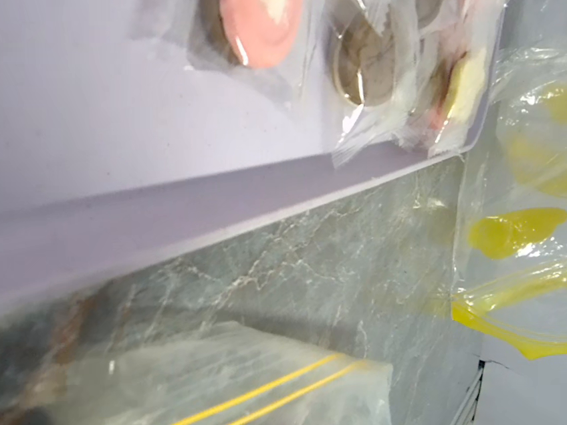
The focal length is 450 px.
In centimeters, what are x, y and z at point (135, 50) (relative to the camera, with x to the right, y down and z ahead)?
(-2.9, -2.9, 8.2)

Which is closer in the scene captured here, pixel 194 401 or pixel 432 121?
pixel 194 401

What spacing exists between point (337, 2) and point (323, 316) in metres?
0.115

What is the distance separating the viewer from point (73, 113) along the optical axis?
0.074 meters

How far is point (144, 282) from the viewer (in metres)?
0.103

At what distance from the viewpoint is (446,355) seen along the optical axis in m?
0.443

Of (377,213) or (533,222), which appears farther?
(533,222)

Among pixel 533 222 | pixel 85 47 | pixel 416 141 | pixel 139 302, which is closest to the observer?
pixel 85 47

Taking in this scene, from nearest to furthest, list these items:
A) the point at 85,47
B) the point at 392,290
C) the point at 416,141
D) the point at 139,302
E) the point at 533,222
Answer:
the point at 85,47, the point at 139,302, the point at 416,141, the point at 392,290, the point at 533,222

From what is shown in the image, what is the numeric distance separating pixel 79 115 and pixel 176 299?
0.182ft

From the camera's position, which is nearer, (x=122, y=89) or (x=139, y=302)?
(x=122, y=89)

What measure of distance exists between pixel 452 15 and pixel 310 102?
0.091 metres

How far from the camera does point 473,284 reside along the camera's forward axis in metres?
0.396

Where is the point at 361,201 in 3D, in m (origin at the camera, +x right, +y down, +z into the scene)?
(0.031, -0.005, 0.211)

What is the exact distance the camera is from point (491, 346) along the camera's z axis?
695 millimetres

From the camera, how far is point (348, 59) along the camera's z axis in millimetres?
150

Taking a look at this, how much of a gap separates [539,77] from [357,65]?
22.0 centimetres

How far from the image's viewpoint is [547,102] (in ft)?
1.085

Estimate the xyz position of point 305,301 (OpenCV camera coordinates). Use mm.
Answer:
(6, 32, 182)

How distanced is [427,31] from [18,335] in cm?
17.3

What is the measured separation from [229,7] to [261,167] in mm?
46

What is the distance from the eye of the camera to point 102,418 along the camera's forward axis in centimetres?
9.7

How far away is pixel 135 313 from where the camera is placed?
103 millimetres
